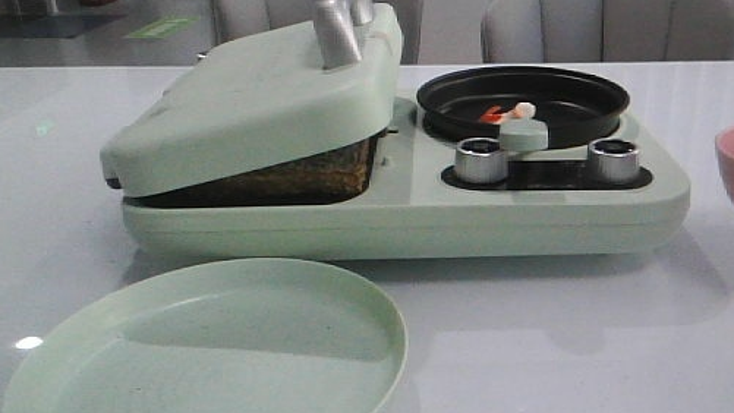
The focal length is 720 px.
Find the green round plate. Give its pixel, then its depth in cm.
(220, 387), 35.3 cm
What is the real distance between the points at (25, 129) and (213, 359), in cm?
51.9
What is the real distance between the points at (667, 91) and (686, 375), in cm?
55.3
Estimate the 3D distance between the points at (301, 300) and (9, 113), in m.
0.576
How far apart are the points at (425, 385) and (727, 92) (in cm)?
64.9
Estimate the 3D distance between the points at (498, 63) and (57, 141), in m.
0.805
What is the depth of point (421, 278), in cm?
47.0
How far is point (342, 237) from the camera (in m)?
0.428
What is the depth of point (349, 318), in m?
0.410
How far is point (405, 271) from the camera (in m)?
0.477
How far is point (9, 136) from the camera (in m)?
0.730
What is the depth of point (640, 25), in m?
1.389
